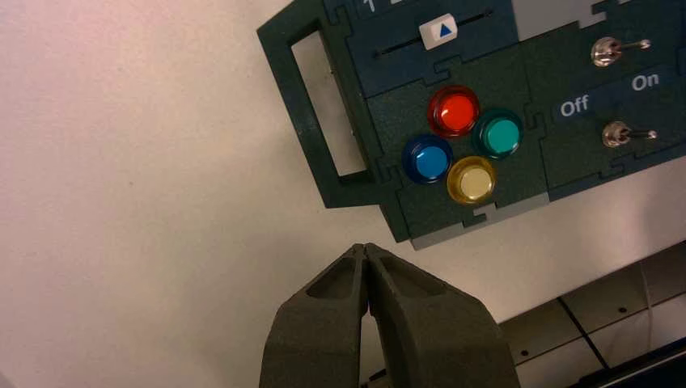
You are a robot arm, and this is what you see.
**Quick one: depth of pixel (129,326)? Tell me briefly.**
Measured from the camera, pixel (129,326) is 34.7 centimetres away.

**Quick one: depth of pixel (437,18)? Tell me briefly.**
Measured from the camera, pixel (437,18) is 19.3 centimetres away.

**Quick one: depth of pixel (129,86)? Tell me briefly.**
Measured from the camera, pixel (129,86) is 28.7 centimetres away.

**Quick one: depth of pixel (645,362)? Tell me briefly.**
Measured from the camera, pixel (645,362) is 38.6 centimetres away.

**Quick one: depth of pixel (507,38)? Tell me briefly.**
Measured from the camera, pixel (507,38) is 20.8 centimetres away.

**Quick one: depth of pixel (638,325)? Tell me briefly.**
Measured from the camera, pixel (638,325) is 47.9 centimetres away.

